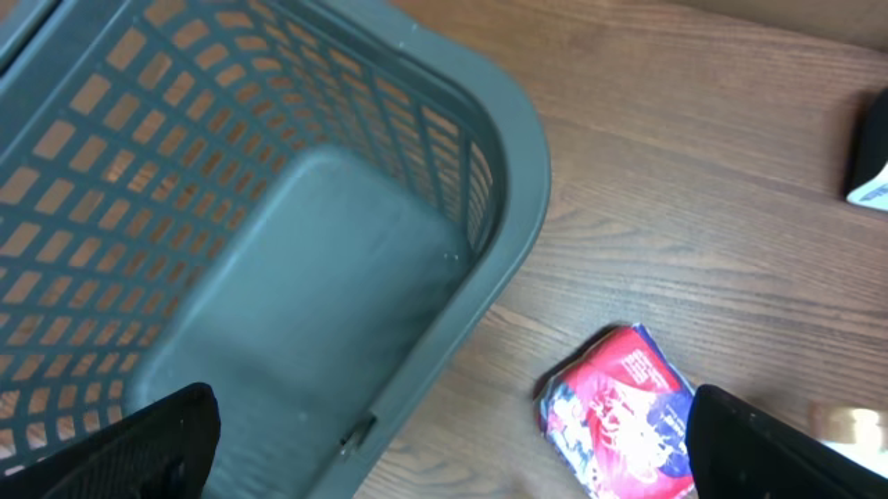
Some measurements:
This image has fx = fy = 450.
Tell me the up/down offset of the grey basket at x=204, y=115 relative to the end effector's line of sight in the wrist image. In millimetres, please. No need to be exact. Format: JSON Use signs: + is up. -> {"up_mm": 11}
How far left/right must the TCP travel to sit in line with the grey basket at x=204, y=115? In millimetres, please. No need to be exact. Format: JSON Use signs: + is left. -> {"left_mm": 194}
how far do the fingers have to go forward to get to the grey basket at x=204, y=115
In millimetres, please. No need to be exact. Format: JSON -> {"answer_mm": 300}
